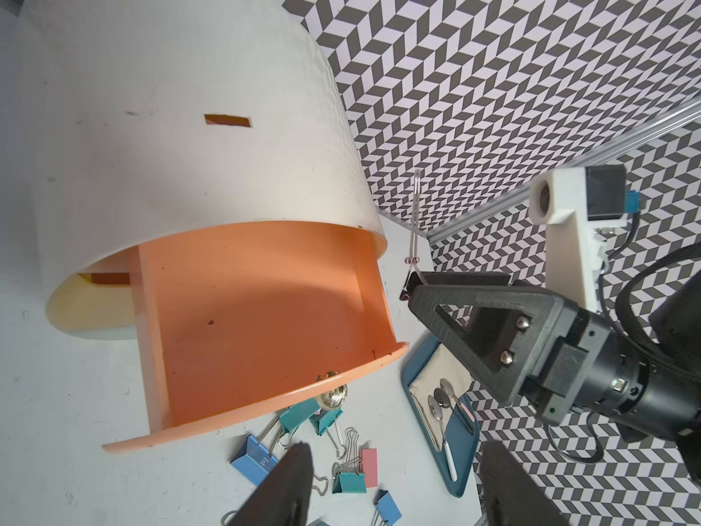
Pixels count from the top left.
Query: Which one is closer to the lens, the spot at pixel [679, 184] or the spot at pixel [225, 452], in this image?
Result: The spot at pixel [225, 452].
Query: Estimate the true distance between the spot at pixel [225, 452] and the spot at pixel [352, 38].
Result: Roughly 50.8 centimeters.
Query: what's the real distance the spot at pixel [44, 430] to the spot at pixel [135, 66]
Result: Roughly 27.0 centimeters.
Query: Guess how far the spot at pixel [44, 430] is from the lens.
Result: Roughly 25.6 centimeters.
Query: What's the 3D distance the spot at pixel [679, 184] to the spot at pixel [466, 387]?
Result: Roughly 64.5 centimeters.
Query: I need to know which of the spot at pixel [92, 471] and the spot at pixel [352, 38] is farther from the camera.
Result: The spot at pixel [352, 38].
